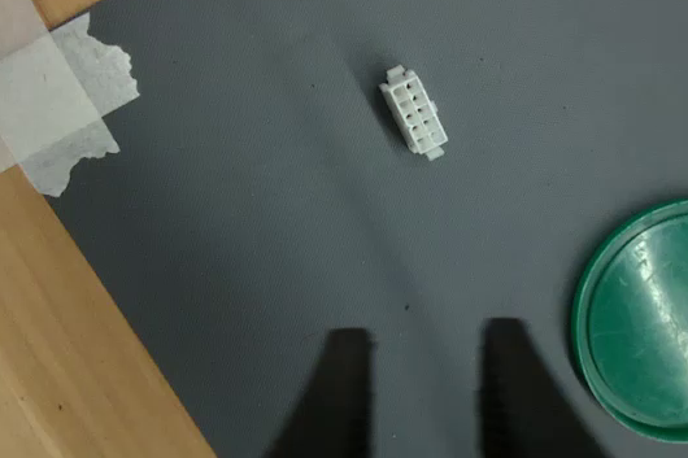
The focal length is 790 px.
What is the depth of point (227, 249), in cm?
26.0
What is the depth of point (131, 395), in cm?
26.3
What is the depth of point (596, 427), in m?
0.140
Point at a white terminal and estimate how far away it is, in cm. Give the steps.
Location: (414, 109)
Edges: (392, 67), (437, 156)
Span in pixels = sqrt((437 - 392)**2 + (156 - 67)**2) = 100 px
True span ~ 3.3 cm
Depth = focal length * true span / span in pixels = 790 * 3.3 / 100 = 26.1 cm
